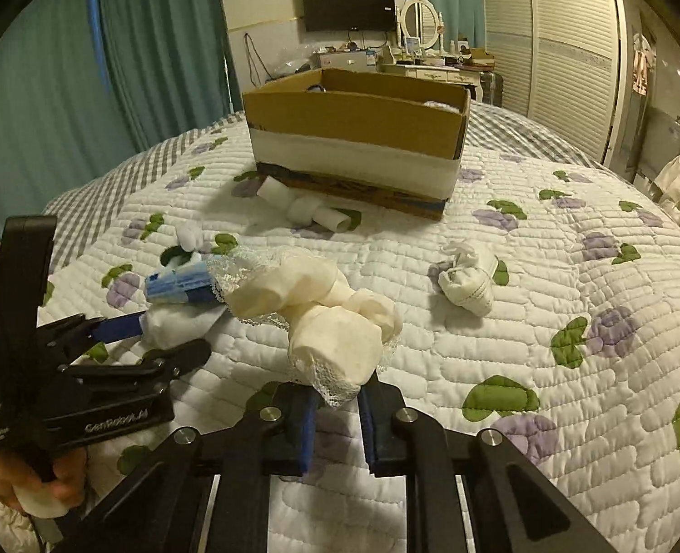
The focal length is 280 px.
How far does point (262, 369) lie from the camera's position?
0.159m

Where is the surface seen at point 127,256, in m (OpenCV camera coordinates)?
(-0.248, -0.027, 0.258)

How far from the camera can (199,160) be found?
1.243 feet

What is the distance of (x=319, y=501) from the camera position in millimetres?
97

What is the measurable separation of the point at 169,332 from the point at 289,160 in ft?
0.654

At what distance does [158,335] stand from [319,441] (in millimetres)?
130

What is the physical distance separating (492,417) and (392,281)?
0.360 feet

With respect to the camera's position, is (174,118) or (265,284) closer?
(265,284)

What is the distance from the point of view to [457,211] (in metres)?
0.259

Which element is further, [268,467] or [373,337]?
[373,337]

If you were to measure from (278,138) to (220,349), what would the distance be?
205mm

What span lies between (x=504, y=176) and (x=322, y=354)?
352 millimetres

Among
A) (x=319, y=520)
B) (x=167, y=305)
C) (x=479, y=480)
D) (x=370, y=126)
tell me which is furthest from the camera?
(x=370, y=126)

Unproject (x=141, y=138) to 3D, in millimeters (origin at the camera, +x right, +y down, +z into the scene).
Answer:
(-1489, -1062, 1525)

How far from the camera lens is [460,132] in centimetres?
18.8

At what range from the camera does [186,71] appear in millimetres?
1384

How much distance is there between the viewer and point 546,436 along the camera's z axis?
103mm

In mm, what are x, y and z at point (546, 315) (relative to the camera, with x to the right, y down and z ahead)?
(145, 25, 156)

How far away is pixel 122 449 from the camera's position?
4.56 inches

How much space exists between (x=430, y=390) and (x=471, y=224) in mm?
169

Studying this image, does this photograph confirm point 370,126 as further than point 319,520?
Yes

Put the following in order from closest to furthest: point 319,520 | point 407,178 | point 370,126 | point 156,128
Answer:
point 319,520, point 370,126, point 407,178, point 156,128

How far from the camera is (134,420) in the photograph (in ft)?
0.319
